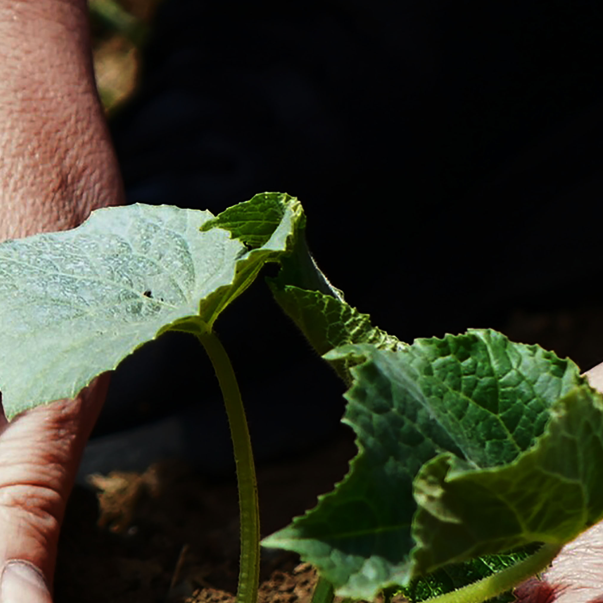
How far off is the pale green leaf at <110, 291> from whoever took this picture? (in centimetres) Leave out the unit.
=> 39.5
